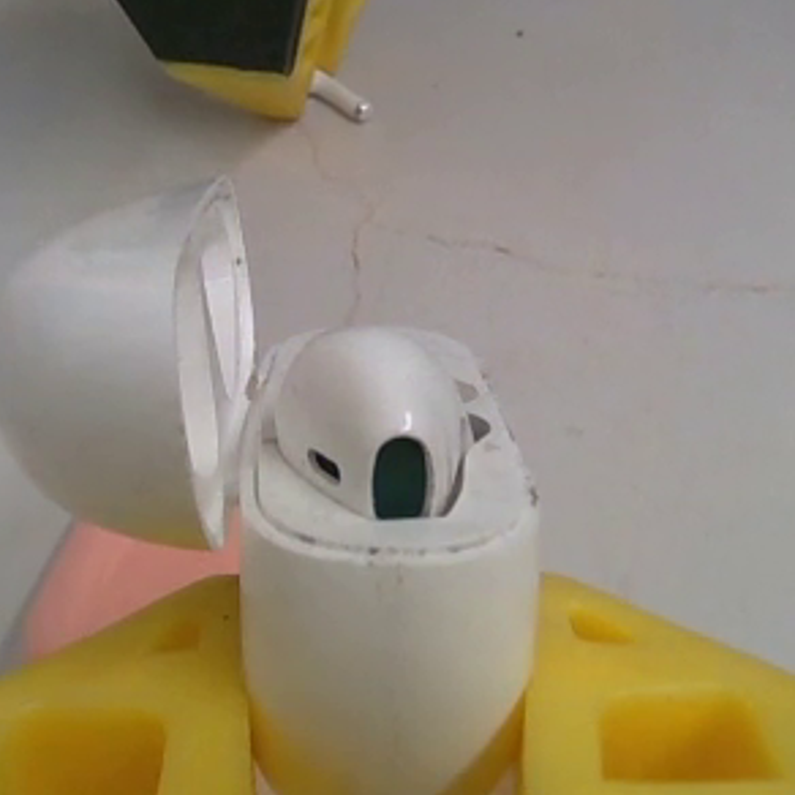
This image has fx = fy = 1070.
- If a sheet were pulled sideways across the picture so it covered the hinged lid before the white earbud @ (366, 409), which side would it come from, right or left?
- Left
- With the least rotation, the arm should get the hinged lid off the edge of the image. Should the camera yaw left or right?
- Right
